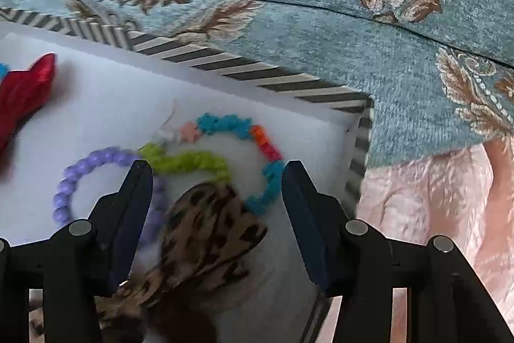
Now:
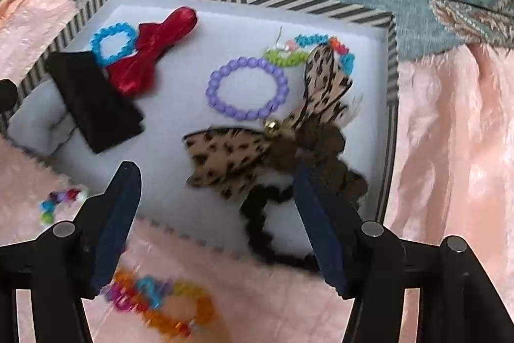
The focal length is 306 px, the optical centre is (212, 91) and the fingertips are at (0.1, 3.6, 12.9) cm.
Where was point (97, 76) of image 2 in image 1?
out of view
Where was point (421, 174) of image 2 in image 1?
out of view
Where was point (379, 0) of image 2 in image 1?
[356, 49]
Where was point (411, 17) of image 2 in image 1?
[404, 84]
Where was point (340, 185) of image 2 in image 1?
out of view
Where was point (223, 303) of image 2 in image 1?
out of view
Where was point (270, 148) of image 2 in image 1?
[107, 329]
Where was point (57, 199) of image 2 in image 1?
out of view
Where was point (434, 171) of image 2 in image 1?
out of view
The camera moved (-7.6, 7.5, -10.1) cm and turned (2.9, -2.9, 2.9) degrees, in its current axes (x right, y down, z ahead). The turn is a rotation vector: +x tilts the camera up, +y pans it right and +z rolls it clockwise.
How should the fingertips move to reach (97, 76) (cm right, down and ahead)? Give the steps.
In image 1: out of view, so can't triangulate
Depth by eye ≈ 25.8 cm
Right of the camera ≈ -10.2 cm
Down from the camera ≈ -1.3 cm
Offset = (right, down, depth) − fingertips = (-10.2, -1.3, 25.8) − (0.1, 3.6, 12.9) = (-10.3, -4.9, 12.9) cm
Is that point where the fingertips would close? no
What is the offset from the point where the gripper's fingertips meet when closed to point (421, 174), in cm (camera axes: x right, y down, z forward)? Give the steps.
In image 1: out of view, so can't triangulate
Depth by eye ≈ 17.2 cm
Right of the camera ≈ 14.6 cm
Down from the camera ≈ 5.8 cm
Offset = (right, down, depth) − fingertips = (14.6, 5.8, 17.2) − (0.1, 3.6, 12.9) = (14.5, 2.2, 4.3) cm
Is that point where the fingertips would close? no
